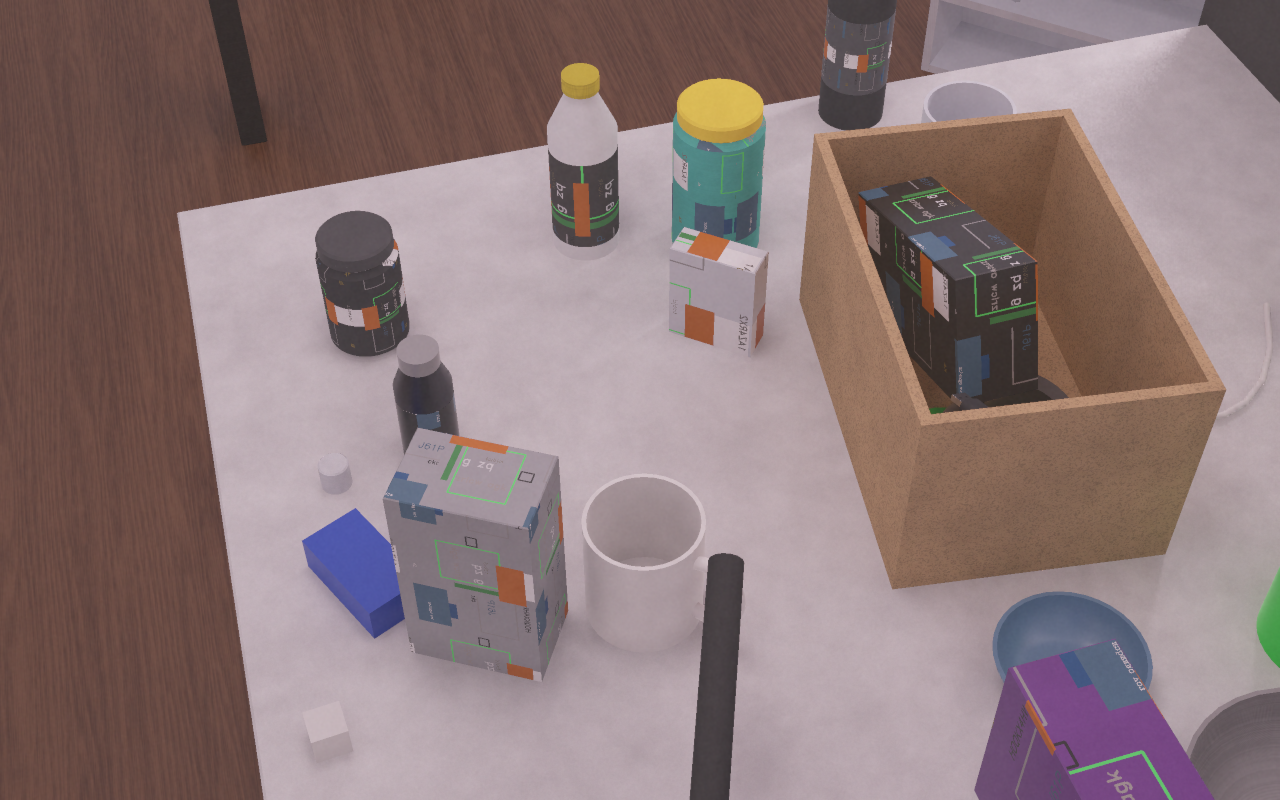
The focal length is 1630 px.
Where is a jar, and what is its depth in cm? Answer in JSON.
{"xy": [362, 283], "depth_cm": 123.7}
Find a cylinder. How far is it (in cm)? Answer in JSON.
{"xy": [334, 473], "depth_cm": 118.6}
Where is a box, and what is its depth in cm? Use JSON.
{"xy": [954, 289], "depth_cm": 107.8}
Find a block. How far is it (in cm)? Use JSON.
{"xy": [357, 570], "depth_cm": 111.8}
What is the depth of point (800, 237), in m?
1.40
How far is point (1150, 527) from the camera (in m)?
1.13
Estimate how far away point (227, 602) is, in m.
2.27
